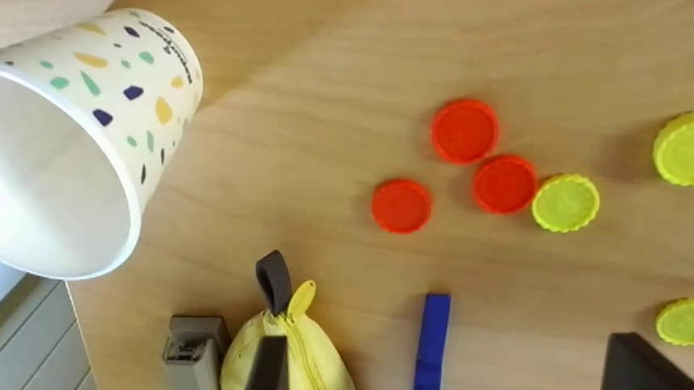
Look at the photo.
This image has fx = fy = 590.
Query: Which side of the image should the red chip move toward to become horizontally centred?
Result: left
Query: Would the robot find the red chip narrow enough for its fingers, which open to 2 cm? Yes or no?
Result: no
Query: what's the camera-frame offset from the yellow zippered pouch @ x=321, y=383 to the red chip @ x=504, y=183 (left/right, up/down, forward/back)? (in centimetres) Roughly is fine. Positive means right and down and forward.
Result: (9, -12, -9)
